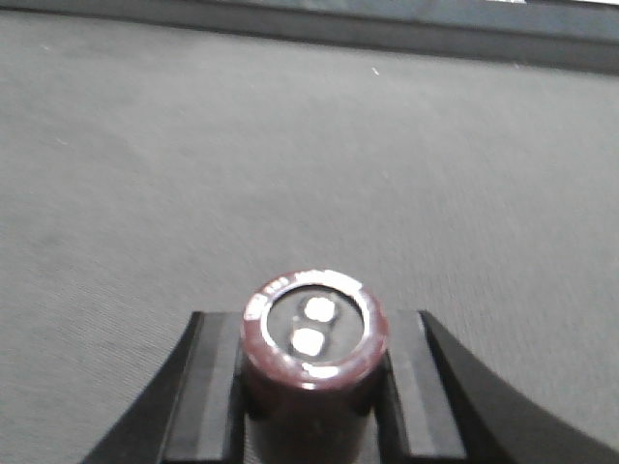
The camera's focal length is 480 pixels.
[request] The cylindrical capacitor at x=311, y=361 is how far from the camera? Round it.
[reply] Approx. 0.09 metres.
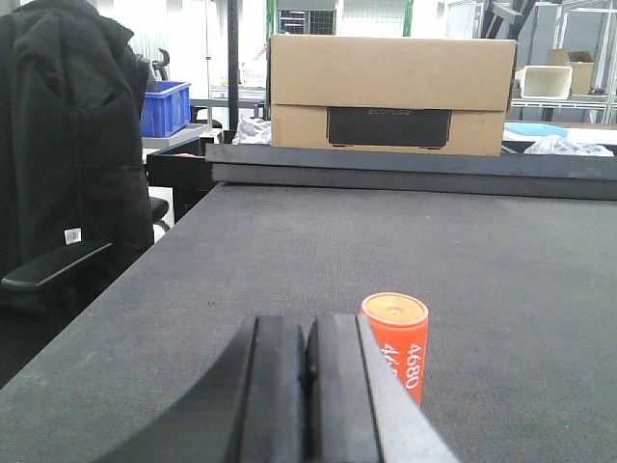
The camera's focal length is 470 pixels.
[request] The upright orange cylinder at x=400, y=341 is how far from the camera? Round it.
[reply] Approx. 0.30 metres.
